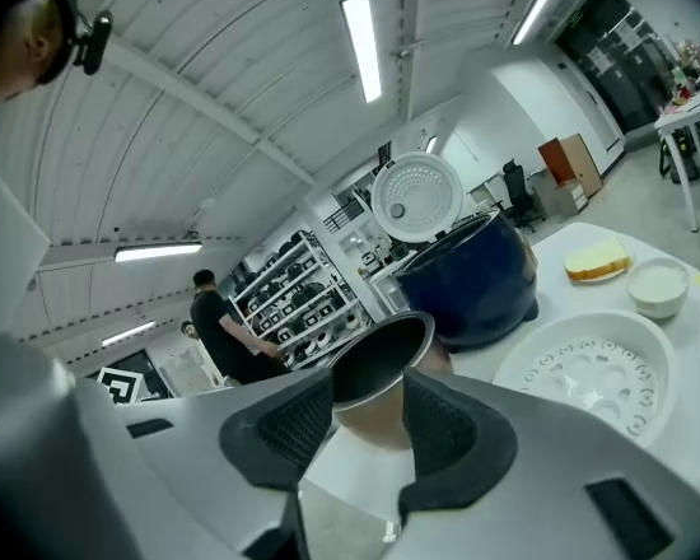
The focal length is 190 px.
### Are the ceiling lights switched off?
No, the ceiling lights are on.

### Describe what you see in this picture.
Your gripper is at a dark-lined metal cup or pot beside an open dark blue cooker on a white table with bread, a small bowl and a white tray with holes, while people and shelves are in the room behind.

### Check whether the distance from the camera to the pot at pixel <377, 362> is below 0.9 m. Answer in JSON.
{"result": true}

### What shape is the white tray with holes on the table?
Round and shallow

